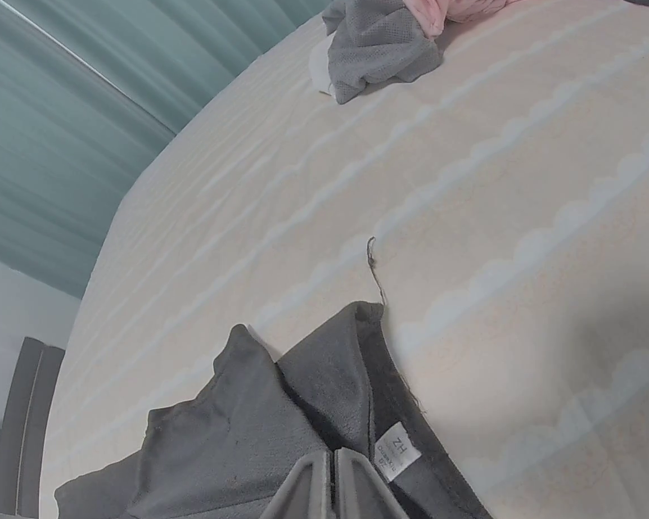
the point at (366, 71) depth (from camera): 0.28 metres.
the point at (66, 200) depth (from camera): 1.44 metres.
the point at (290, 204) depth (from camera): 0.28 metres.
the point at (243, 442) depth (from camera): 0.14 metres.
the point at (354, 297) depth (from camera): 0.18 metres.
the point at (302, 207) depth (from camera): 0.26 metres.
